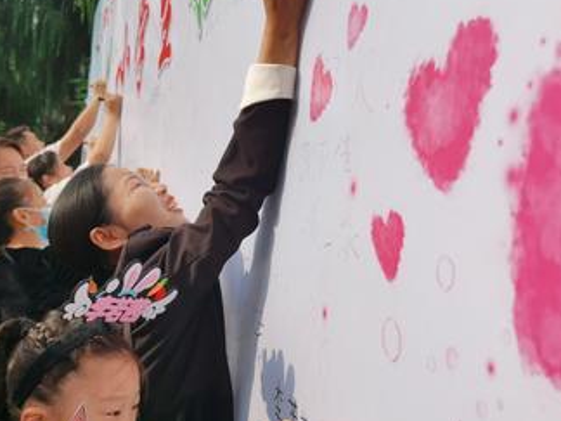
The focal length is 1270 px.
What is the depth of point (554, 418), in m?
1.729
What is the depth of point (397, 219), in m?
2.063
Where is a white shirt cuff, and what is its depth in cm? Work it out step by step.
Position in the image: (269, 84)
Edge pixels: (245, 92), (295, 73)
Apparent size = √((295 − 245)² + (92 − 73)²) = 53 px
True size ≈ 10.8 cm
Depth = focal length × true size ÷ apparent size = 1270 × 10.8 ÷ 53 = 258.8 cm
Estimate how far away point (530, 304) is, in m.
1.770
